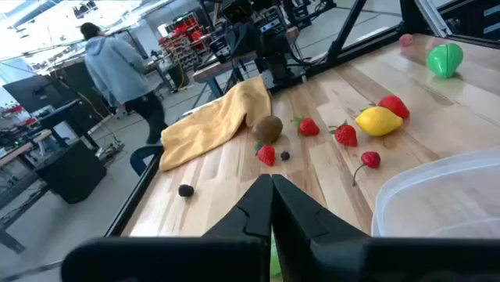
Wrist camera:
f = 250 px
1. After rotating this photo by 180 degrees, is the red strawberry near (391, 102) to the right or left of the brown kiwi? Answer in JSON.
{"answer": "left"}
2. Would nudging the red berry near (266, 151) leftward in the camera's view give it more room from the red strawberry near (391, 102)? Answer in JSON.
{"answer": "yes"}
